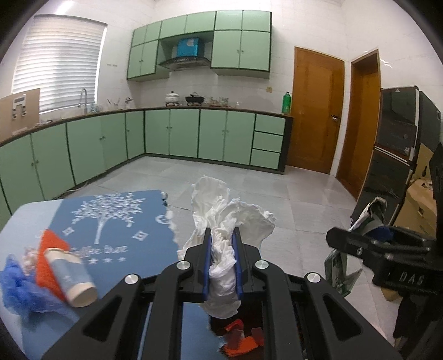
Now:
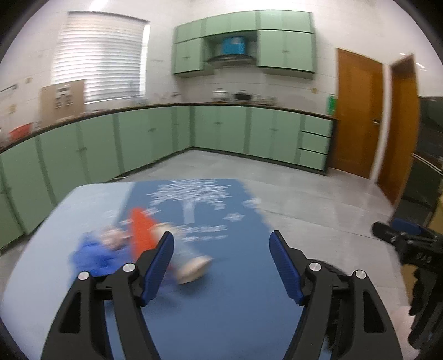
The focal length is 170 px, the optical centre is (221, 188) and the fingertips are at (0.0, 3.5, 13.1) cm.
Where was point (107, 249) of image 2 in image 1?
[25, 271]
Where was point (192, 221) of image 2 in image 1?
[97, 241]
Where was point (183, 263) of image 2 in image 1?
[68, 290]
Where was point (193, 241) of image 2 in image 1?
[93, 264]
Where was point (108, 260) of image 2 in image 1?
[21, 281]
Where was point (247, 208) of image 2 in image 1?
[160, 223]
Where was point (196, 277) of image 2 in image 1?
[86, 302]
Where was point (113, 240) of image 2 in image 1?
[32, 262]
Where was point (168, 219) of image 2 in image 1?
[79, 240]
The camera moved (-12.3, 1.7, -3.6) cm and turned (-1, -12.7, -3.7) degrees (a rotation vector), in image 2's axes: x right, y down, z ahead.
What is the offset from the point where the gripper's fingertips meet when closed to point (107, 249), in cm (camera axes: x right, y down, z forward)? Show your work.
Match in image 1: (25, 271)
Lens distortion: too large to triangulate
Estimated depth ≈ 17.1 cm
Right of the camera ≈ -14.5 cm
Down from the camera ≈ 7.9 cm
Offset = (right, down, depth) - fingertips = (-14.5, 7.9, 17.1) - (0.0, 3.5, 13.1) = (-14.5, 4.4, 4.0) cm
Between the fingers? no
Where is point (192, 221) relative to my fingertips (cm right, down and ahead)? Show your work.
Match in image 1: (97, 241)
Lens distortion: too large to triangulate
Estimated depth ≈ 34.5 cm
Right of the camera = (x - centre x) · depth / focal length = (192 - 221) · 34.5 / 170 = -5.9 cm
Down from the camera = (y - centre y) · depth / focal length = (221 - 188) · 34.5 / 170 = 6.7 cm
Offset = (right, down, depth) - fingertips = (-5.9, 6.7, 34.5) - (0.0, 3.5, 13.1) = (-5.9, 3.2, 21.4) cm
Between the fingers? no
